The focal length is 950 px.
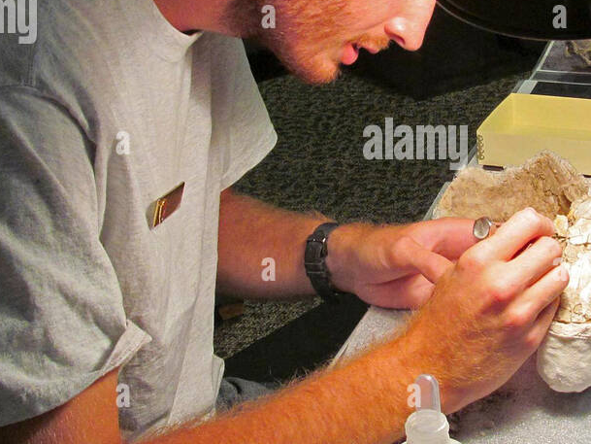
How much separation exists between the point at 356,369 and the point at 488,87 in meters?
2.62

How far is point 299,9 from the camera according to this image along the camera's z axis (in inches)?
43.7

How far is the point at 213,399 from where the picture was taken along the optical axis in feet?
4.47

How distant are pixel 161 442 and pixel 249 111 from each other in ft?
1.89

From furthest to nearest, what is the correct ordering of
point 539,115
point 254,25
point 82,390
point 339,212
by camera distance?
1. point 339,212
2. point 539,115
3. point 254,25
4. point 82,390

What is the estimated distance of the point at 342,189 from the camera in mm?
3021

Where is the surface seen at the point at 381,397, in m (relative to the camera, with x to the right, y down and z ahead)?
(0.09, 0.19, 1.02)

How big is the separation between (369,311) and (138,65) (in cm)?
47

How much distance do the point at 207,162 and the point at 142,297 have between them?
0.77ft

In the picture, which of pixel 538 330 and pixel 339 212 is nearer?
pixel 538 330

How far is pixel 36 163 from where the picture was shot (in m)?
0.85

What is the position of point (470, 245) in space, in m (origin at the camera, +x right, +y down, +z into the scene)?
(0.23, 0.03, 1.24)

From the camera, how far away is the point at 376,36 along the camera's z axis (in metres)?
1.15

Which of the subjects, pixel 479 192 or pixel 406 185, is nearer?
pixel 479 192

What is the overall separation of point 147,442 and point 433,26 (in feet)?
8.54

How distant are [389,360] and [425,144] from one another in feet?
8.06

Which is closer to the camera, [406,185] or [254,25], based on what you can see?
[254,25]

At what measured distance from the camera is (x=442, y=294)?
1.03 metres

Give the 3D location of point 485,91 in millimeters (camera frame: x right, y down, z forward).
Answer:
(709, -486, 3473)

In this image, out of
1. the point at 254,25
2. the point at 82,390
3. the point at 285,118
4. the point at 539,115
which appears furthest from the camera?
the point at 285,118

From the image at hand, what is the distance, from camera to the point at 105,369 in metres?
0.93

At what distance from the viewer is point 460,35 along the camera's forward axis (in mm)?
3422

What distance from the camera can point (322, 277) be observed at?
4.67 ft
